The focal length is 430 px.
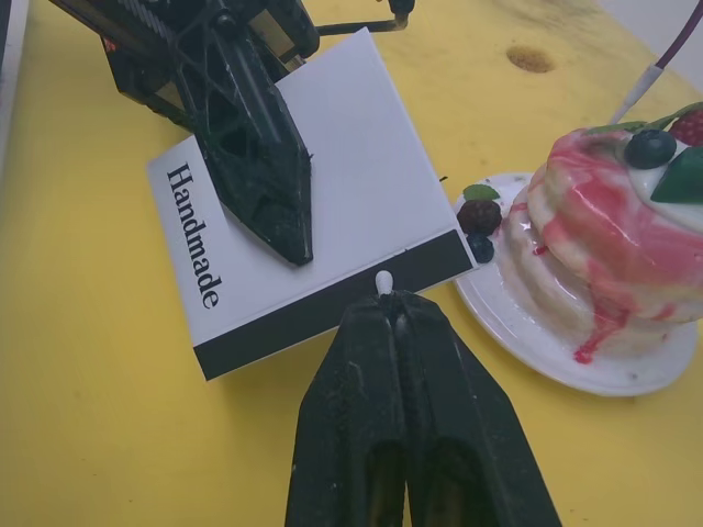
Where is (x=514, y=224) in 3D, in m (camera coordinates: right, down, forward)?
(0.070, -0.017, 0.183)

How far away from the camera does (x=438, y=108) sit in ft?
0.899

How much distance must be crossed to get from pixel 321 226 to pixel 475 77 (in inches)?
9.65

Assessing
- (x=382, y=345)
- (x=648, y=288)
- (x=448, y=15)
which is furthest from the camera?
(x=448, y=15)

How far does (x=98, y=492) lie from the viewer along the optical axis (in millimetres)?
125

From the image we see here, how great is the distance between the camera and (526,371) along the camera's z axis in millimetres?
179

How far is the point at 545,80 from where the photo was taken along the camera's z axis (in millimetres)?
323

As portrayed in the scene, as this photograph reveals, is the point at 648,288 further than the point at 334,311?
Yes

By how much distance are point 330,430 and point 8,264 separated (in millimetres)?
163

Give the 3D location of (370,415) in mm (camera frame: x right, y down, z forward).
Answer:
(3, 21, 60)

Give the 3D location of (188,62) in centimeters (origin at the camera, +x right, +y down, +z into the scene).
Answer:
(-4.8, -5.9, 12.5)

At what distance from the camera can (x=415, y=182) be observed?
11.2 cm

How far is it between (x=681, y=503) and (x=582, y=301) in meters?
0.083

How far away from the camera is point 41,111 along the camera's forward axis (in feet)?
0.684

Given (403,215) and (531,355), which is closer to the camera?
(403,215)

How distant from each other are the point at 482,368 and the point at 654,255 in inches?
4.21

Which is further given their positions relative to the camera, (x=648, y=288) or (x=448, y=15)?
(x=448, y=15)

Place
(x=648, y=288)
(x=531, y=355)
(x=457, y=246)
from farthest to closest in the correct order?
(x=531, y=355), (x=648, y=288), (x=457, y=246)

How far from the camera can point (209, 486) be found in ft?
0.432

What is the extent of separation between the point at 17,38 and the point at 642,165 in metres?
0.318

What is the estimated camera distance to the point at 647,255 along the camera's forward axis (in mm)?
141

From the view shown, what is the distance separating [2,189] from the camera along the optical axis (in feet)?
0.588

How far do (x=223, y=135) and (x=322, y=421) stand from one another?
0.289 feet
